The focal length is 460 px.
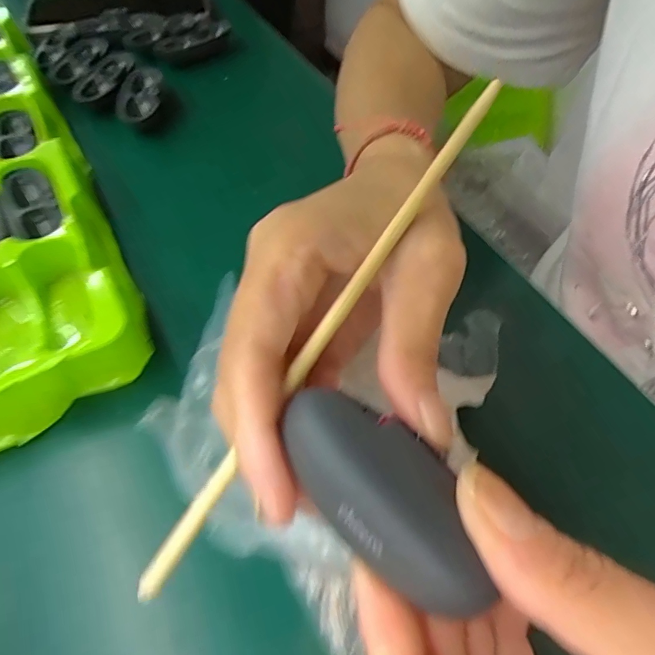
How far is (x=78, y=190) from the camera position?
0.24m

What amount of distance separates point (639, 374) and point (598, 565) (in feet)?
0.64

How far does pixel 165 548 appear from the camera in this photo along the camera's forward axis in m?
0.12

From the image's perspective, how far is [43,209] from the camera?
0.25 meters

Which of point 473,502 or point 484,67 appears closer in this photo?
point 473,502

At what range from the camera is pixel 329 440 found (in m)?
0.11

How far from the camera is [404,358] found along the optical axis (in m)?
0.14

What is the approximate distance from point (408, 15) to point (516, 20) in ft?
0.22

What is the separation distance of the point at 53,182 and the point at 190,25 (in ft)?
0.76

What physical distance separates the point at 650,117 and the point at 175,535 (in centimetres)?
23.6

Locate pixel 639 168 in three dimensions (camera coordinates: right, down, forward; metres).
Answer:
(0.135, -0.069, 0.197)

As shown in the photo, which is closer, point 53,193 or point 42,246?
point 42,246

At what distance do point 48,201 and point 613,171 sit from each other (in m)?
0.28

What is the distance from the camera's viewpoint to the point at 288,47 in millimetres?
406

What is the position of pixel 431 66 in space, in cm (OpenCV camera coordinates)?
(6.5, -16.3, 28.5)

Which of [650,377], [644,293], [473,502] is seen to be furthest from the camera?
[650,377]

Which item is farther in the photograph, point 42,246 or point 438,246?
point 42,246

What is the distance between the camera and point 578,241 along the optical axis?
0.817 ft

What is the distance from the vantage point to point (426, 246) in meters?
0.14

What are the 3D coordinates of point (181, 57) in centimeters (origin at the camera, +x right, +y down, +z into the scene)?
(-11.8, -21.9, 37.0)

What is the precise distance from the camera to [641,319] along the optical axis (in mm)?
229

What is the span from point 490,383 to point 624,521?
128 millimetres

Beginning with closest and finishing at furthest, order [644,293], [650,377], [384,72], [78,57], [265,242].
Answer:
[265,242] → [644,293] → [650,377] → [384,72] → [78,57]
